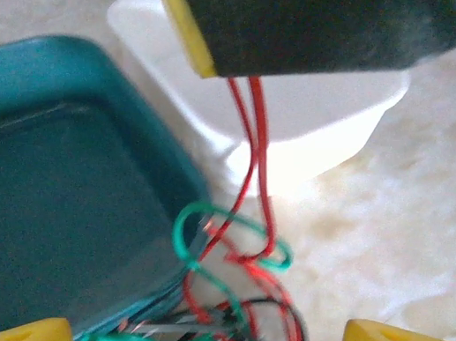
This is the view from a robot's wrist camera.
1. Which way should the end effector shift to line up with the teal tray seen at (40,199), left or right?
left
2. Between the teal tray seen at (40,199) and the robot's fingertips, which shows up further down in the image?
the robot's fingertips
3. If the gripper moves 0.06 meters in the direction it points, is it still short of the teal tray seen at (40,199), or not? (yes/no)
yes
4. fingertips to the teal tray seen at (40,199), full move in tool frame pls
left 0.117 meters, down 0.035 meters, forward 0.139 meters
